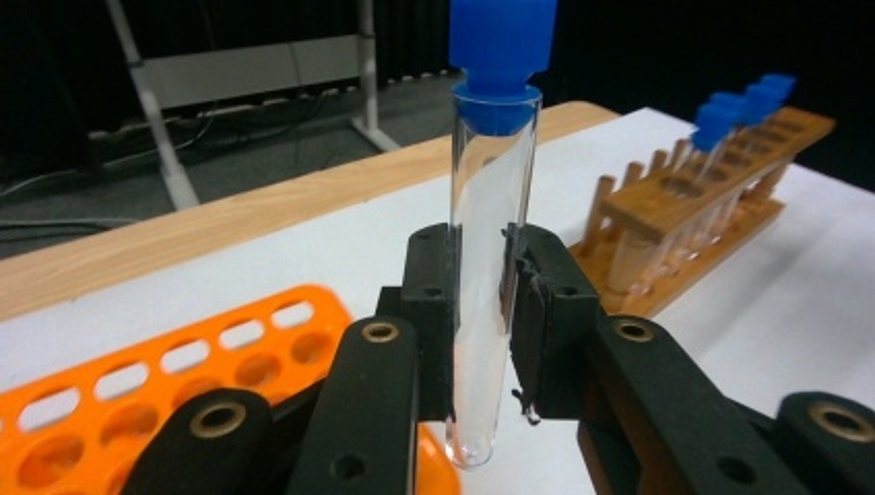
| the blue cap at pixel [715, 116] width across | 1.5 cm |
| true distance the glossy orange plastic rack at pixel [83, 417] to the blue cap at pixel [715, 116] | 29.1 cm |
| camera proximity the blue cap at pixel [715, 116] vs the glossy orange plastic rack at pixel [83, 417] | The glossy orange plastic rack |
